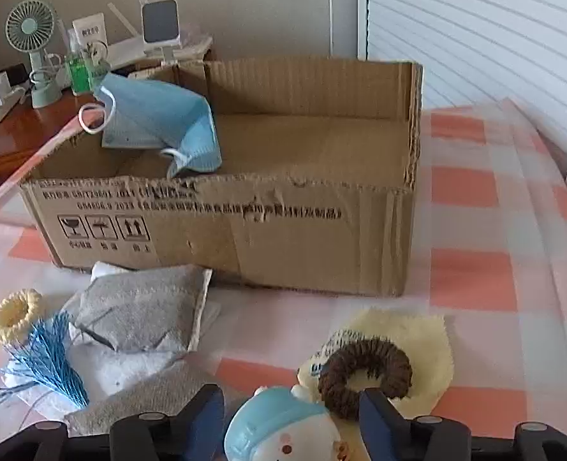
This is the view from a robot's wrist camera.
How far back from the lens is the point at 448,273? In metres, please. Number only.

0.296

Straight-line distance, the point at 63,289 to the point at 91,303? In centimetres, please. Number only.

5.3

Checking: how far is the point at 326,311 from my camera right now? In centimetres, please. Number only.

28.3

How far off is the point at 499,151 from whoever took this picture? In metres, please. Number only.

0.424

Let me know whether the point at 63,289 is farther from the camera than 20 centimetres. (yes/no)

Yes.

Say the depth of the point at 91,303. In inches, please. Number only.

11.1

